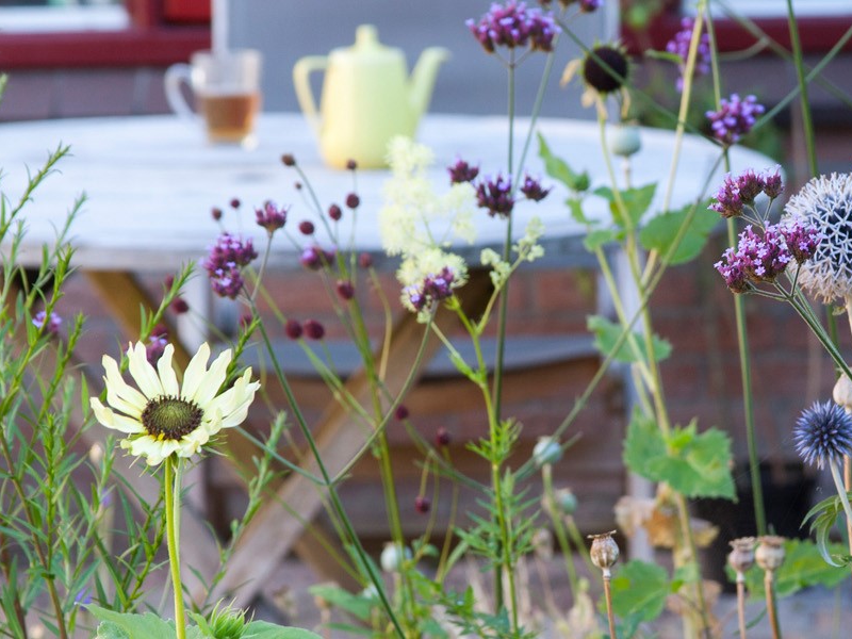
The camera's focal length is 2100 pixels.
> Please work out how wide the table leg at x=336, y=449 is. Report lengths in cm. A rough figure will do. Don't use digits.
Five centimetres.
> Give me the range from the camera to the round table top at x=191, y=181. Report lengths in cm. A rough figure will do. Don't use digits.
Two hundred twenty-six centimetres.
